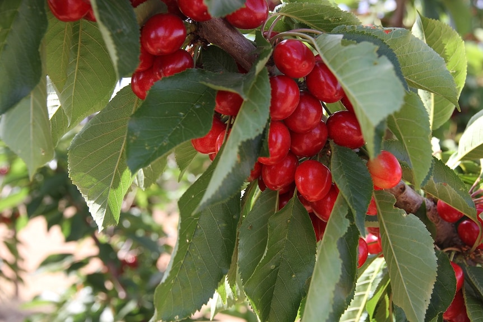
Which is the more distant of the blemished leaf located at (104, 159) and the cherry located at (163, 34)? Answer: blemished leaf
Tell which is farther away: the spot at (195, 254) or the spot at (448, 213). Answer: spot at (448, 213)
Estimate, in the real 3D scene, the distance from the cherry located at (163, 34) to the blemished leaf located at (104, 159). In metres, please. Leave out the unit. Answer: 0.089
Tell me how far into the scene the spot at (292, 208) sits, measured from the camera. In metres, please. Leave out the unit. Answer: 0.349
